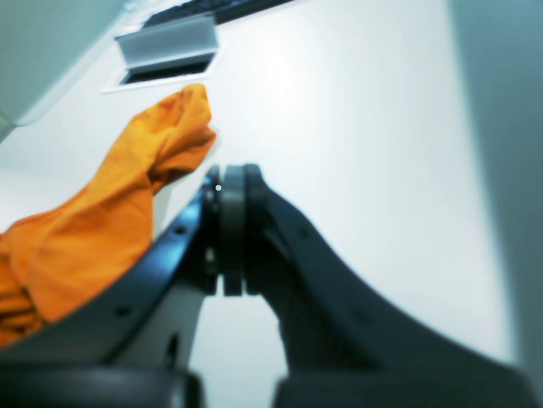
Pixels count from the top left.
The photo places the spot at (133,283) at a depth of 2.5 inches.
The segment joining the spot at (93,84) and the spot at (35,110) has a length of 5.0 inches.
Between the spot at (35,110) and the spot at (34,178), the greater distance from the camera belongs to the spot at (35,110).
The actual distance between the spot at (340,71) and the spot at (34,178) is close to 16.6 inches.
The spot at (225,95) has a depth from the camera of 15.3 inches.
